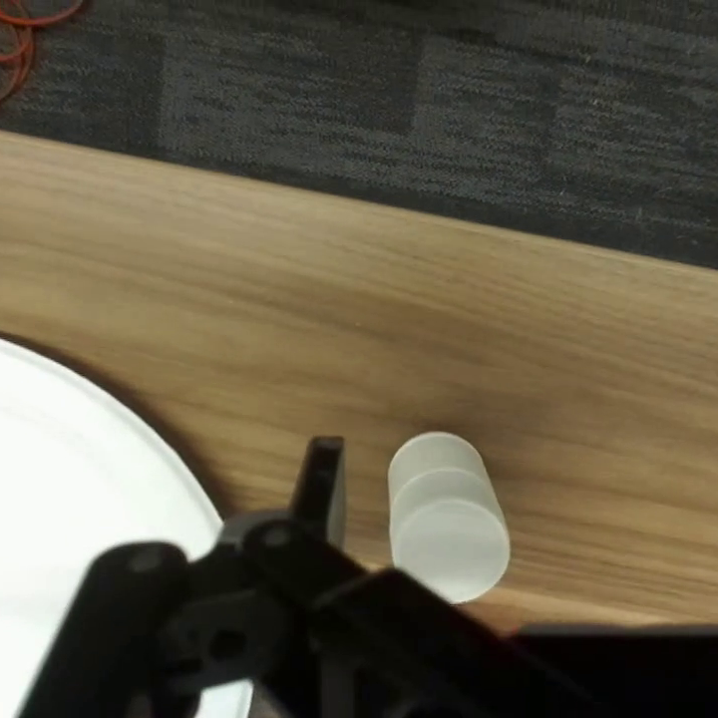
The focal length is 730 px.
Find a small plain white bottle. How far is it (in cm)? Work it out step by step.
Pixel: (450, 528)
Endpoints: (388, 519), (504, 516)
Apparent span = sqrt((504 - 388)^2 + (519 - 516)^2) = 116 px
Actual span ≈ 3.1 cm
Depth = focal length * actual span / apparent span = 730 * 3.1 / 116 = 19.5 cm
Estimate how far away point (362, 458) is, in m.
0.248
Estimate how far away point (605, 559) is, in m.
0.261
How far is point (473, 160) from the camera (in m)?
1.256
